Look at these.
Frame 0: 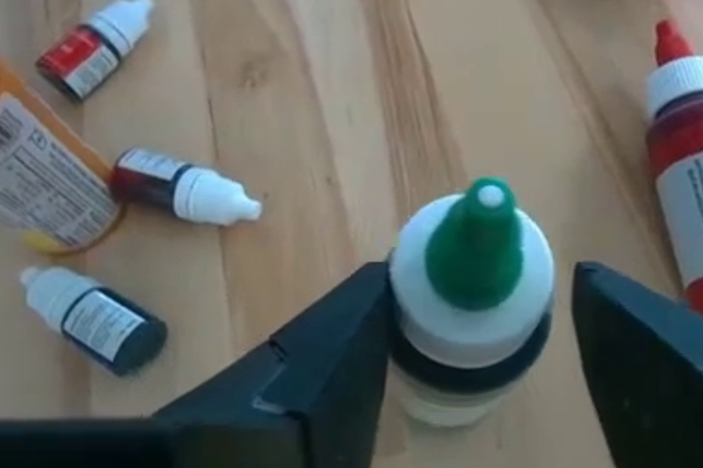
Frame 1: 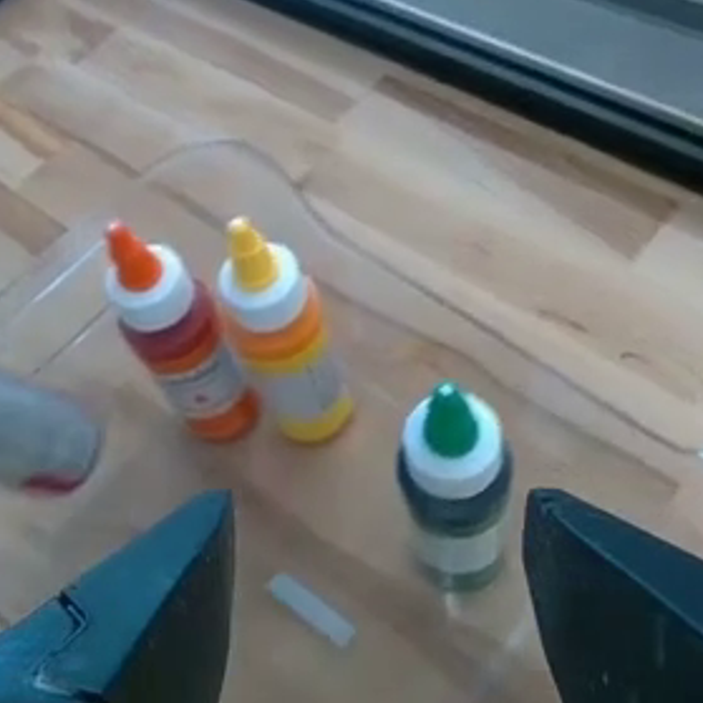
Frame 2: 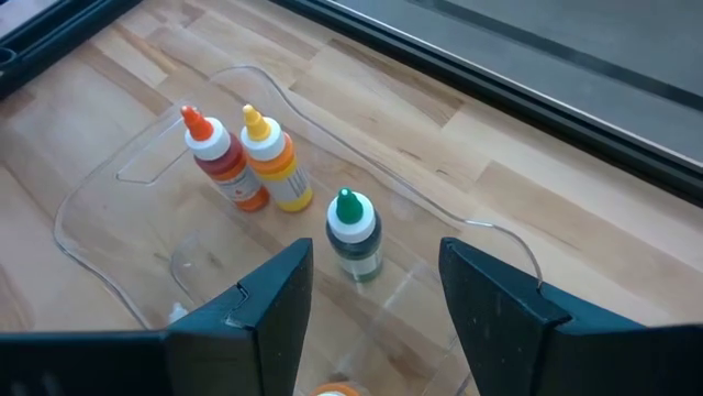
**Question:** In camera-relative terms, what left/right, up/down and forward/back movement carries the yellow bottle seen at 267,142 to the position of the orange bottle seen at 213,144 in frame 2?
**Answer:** Left 1.5 inches, then down 0.0 inches, then forward 0.3 inches.

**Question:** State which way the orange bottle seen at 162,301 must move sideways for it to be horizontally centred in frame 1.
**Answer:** Right.

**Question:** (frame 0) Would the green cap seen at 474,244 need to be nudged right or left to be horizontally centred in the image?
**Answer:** Left.

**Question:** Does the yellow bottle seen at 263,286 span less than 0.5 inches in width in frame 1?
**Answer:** No.

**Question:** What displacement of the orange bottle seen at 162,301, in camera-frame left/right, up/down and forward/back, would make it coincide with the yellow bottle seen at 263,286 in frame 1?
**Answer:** Right 1.4 inches, then up 0.1 inches, then back 0.4 inches.

